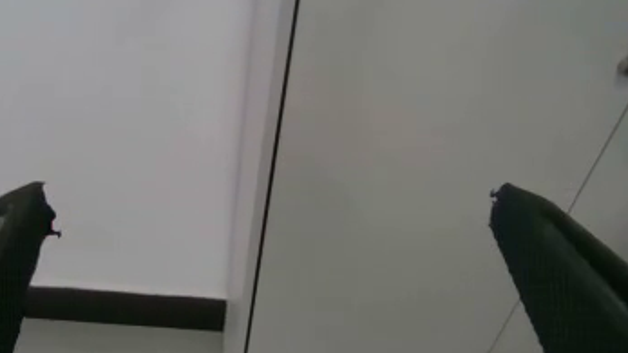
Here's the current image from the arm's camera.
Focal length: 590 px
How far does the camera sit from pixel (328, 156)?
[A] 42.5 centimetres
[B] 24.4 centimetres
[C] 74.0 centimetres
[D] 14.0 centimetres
[A] 42.5 centimetres
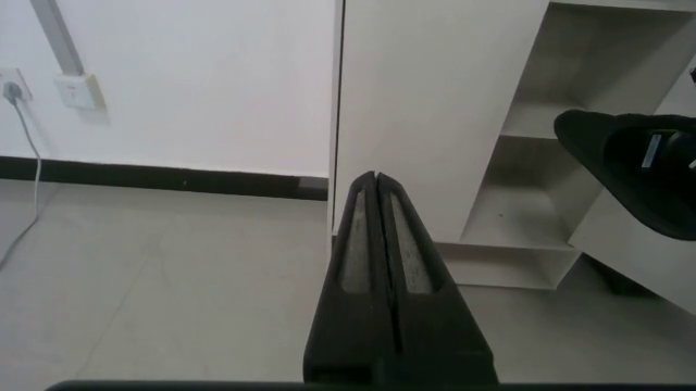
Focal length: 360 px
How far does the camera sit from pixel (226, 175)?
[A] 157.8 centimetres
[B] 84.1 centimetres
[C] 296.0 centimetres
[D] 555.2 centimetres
[B] 84.1 centimetres
